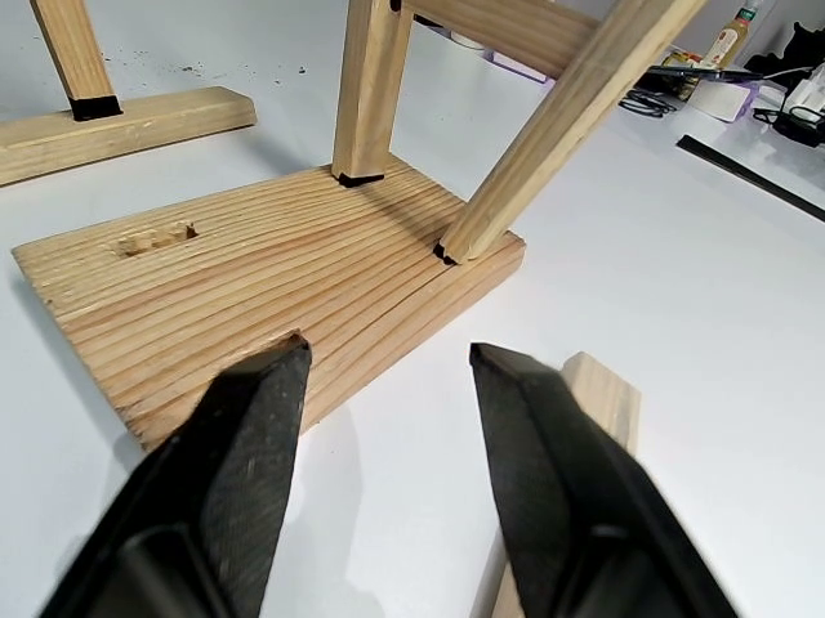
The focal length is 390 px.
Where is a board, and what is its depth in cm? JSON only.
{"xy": [271, 295], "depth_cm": 17.0}
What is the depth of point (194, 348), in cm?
14.5
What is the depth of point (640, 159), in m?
0.467
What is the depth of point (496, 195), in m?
0.188
